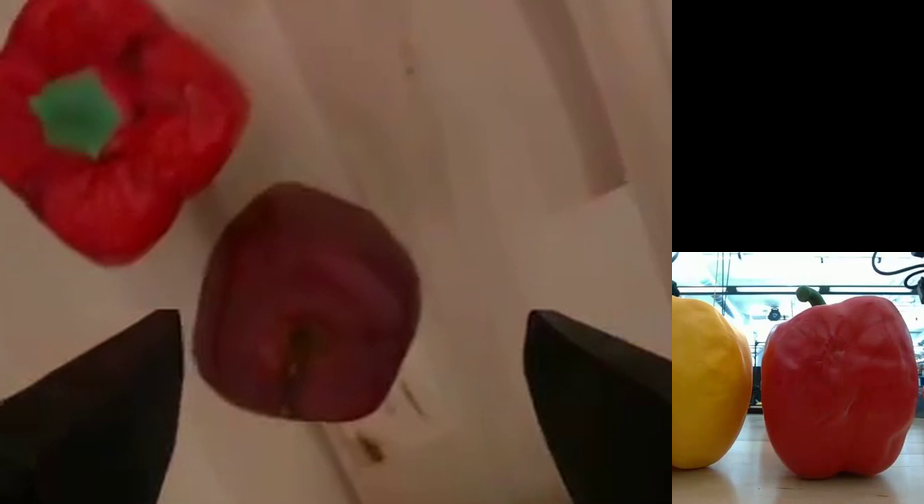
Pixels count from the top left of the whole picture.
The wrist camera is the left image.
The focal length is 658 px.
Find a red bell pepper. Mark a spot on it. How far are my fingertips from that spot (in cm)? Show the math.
Where the fingertips would meet: pixel (364, 336), depth ~ 10.9 cm
Red bell pepper: pixel (103, 109), depth ~ 15.3 cm
Ahead = object depth - fingertip depth = 15.3 - 10.9 = 4.4 cm
Right of the fingertips ~ -5.7 cm
Down from the fingertips ~ -4.5 cm
Straight-line distance = sqrt(ahead**2 + right**2 + down**2) = sqrt(4.4**2 + (-5.7)**2 + (-4.5)**2) = 8.5 cm
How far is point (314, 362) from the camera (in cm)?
16.4
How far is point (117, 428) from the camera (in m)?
0.078
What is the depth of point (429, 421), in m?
0.247
